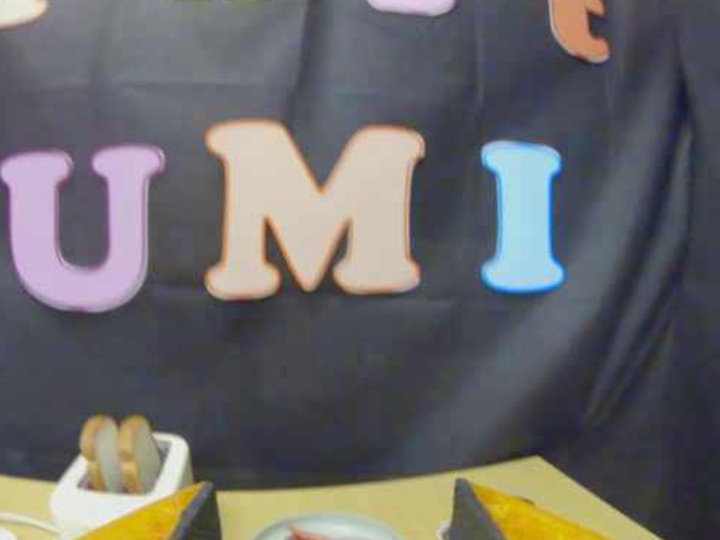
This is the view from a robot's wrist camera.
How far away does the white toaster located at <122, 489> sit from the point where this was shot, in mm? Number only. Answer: 397
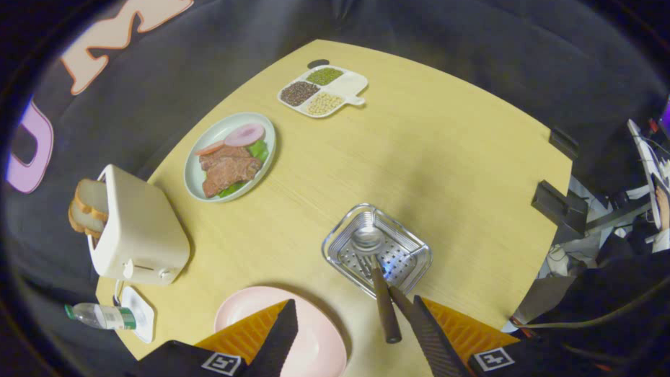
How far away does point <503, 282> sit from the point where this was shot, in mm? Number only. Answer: 257
